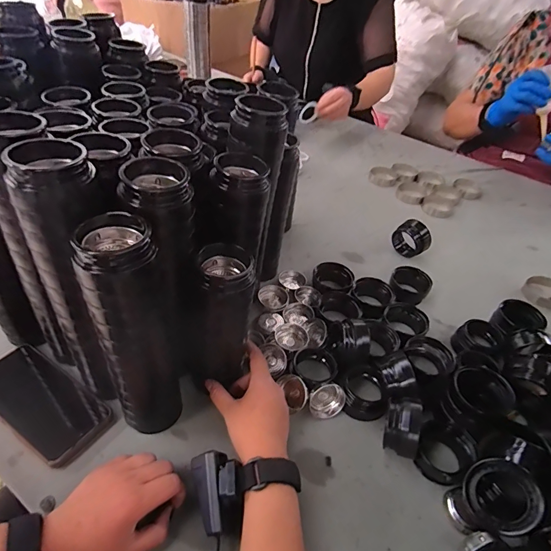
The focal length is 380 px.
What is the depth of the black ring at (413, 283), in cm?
62.2
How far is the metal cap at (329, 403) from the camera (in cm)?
45.9
